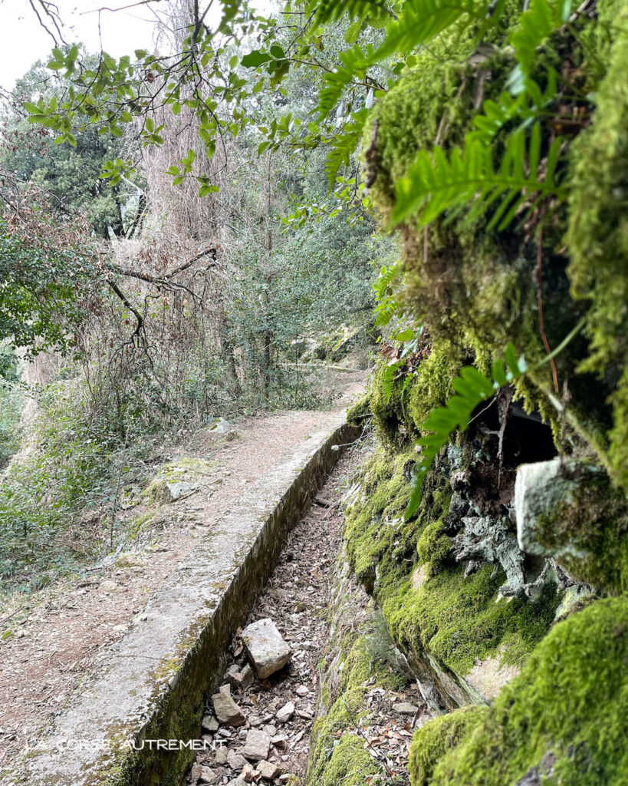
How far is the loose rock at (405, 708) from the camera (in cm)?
233.2
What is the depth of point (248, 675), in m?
3.605
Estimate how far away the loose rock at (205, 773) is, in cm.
282.6
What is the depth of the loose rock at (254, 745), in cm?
300.4
